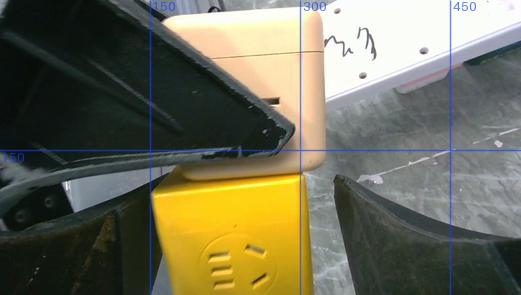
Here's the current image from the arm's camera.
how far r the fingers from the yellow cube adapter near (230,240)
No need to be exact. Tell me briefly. My estimate: 2 inches.
